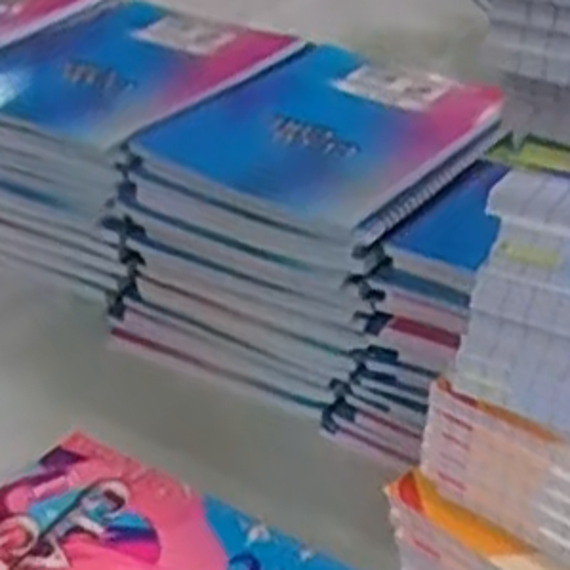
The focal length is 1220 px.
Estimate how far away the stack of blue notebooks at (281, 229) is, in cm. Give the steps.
Endpoints: (347, 51), (217, 377)
Physical size ≈ 21.2 cm
Size in the image = √((347 − 217)² + (377 − 51)²) = 351 px
Distance from the camera = focal length × physical size / size in the image = 1220 × 21.2 / 351 = 73.7 cm
